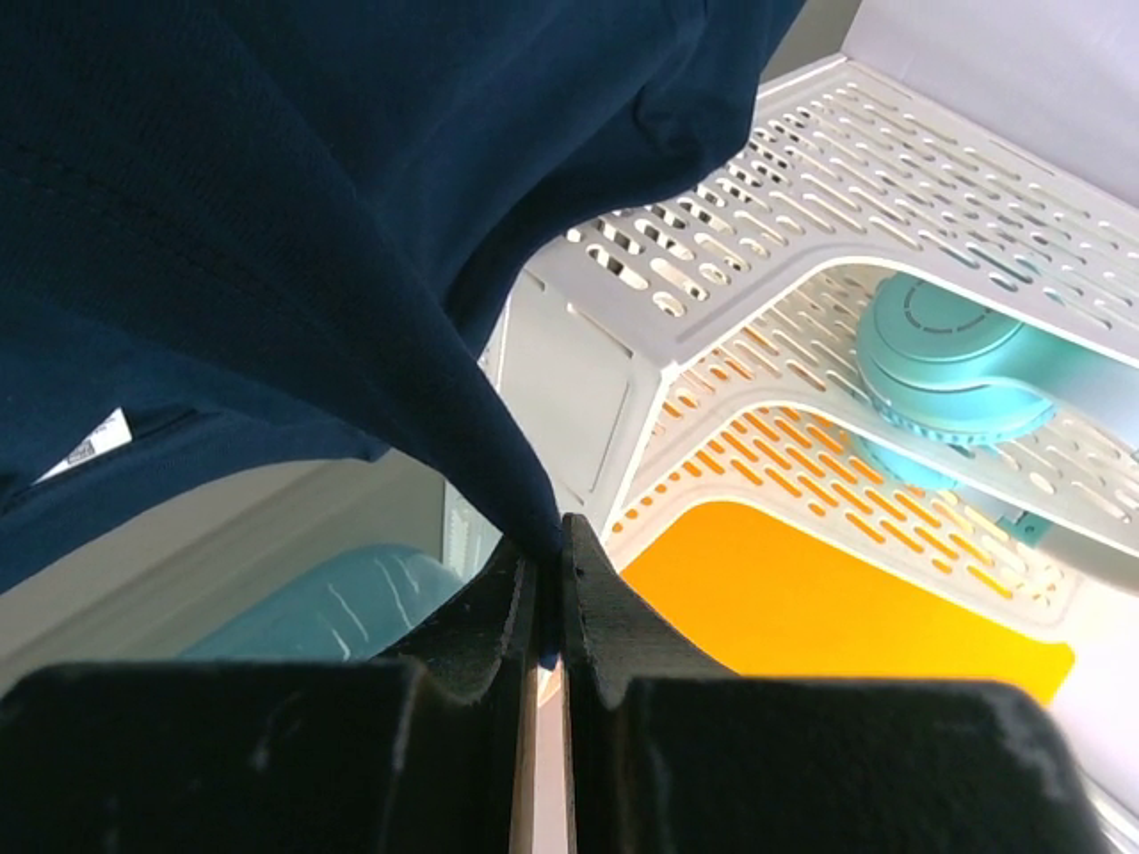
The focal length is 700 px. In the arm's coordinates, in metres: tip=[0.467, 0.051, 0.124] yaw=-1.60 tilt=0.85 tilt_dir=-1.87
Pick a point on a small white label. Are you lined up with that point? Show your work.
Small white label: pixel (84, 445)
Where the gripper would land if lowered vertically: (275, 284)
Error right in the image ~ -0.060 m
Error up in the image ~ -0.013 m
Image right, in the arm's axes = (cos(yaw), sin(yaw)) = (cos(-1.60), sin(-1.60)) = (-0.029, -1.000)
Image up, in the arm's axes = (-sin(yaw), cos(yaw)) = (1.000, -0.029)
Move = error right * image right + error up * image up = -0.060 * (-0.029, -1.000) + (-0.013) * (1.000, -0.029) = (-0.011, 0.060) m
Goal = tip + move = (0.467, 0.051) + (-0.011, 0.060) = (0.456, 0.111) m
Distance to move = sqrt((-0.011)**2 + 0.060**2) = 0.061 m
Lined up (within 0.02 m)? 0.061 >= 0.02, so no
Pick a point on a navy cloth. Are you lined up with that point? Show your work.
Navy cloth: pixel (516, 479)
Where the gripper would land if lowered vertically: (275, 284)
Error right in the image ~ -0.003 m
Error up in the image ~ 0.021 m (measured in the arm's xy plane; from this camera angle, the point appears below the landing spot)
Image right, in the arm's axes = (cos(yaw), sin(yaw)) = (cos(-1.60), sin(-1.60)) = (-0.029, -1.000)
Image up, in the arm's axes = (-sin(yaw), cos(yaw)) = (1.000, -0.029)
Move = error right * image right + error up * image up = -0.003 * (-0.029, -1.000) + 0.021 * (1.000, -0.029) = (0.021, 0.002) m
Goal = tip + move = (0.467, 0.051) + (0.021, 0.002) = (0.488, 0.053) m
Distance to move = sqrt(0.021**2 + 0.002**2) = 0.021 m
Lined up (within 0.02 m)? 0.021 >= 0.02, so no
